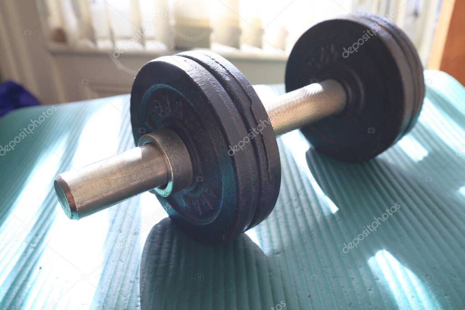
Of point (21, 262) and point (243, 114), the more distant from the viewpoint is point (21, 262).
Relative to the camera, point (292, 205) sits at a depth of 57.9 cm.
The black weight plate at (203, 142) is at a depth of 46.1 cm.
The camera is separated from point (12, 152) by 67.9 cm.
Going straight from point (21, 262) to the black weight plate at (203, 142) covers 19.8 cm.
The direct distance between point (243, 114) and point (12, 152) works out to 34.6 cm.
